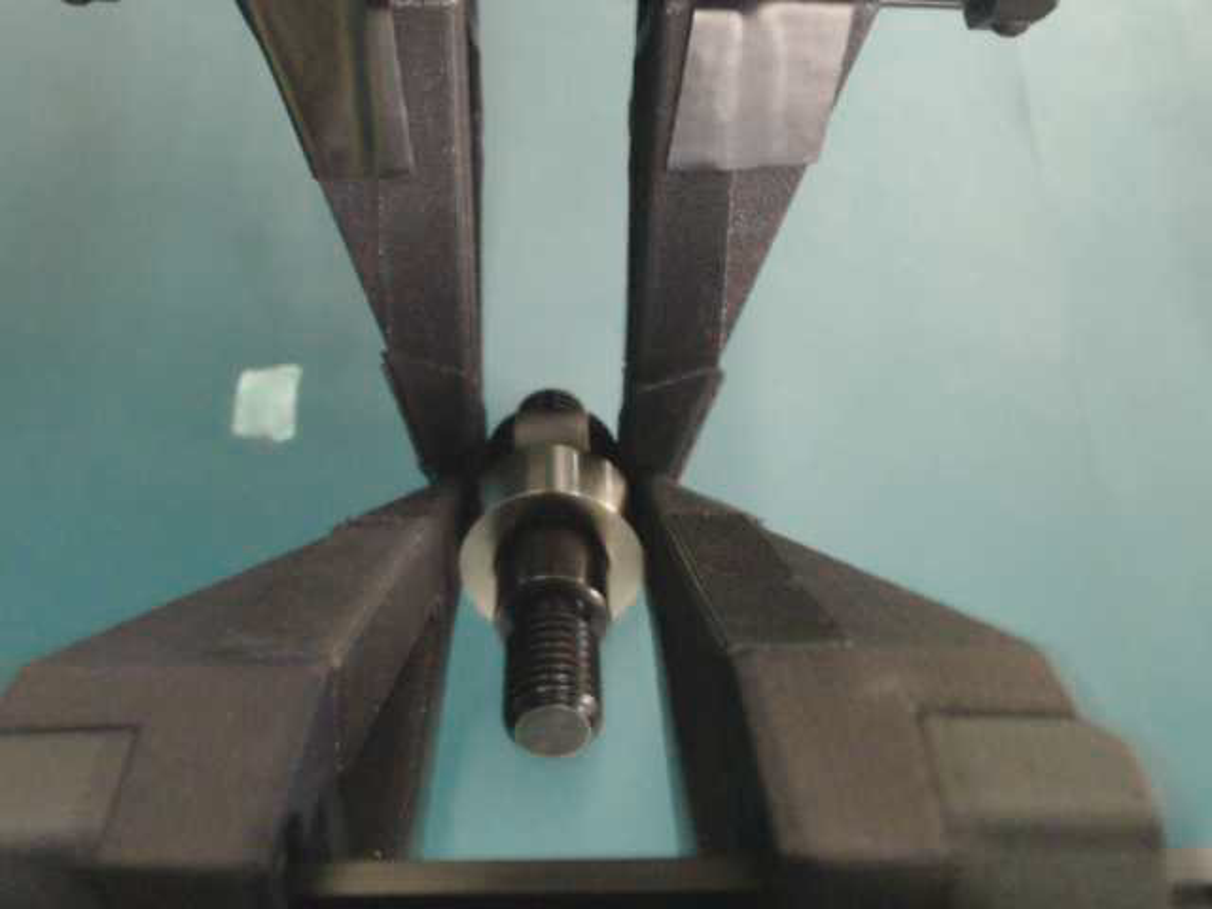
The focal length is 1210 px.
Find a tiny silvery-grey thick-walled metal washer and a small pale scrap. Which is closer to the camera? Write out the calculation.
Tiny silvery-grey thick-walled metal washer: pixel (553, 478), depth: about 15.7 cm
Small pale scrap: pixel (267, 402), depth: about 24.4 cm
Compare the depths: 15.7 < 24.4
Closer to the camera: tiny silvery-grey thick-walled metal washer
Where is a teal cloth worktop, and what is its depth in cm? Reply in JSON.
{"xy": [985, 341], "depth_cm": 28.3}
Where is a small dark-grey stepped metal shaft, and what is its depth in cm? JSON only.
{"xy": [553, 663], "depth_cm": 13.7}
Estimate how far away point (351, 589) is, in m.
0.102
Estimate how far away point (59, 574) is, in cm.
22.2
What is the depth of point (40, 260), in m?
0.249
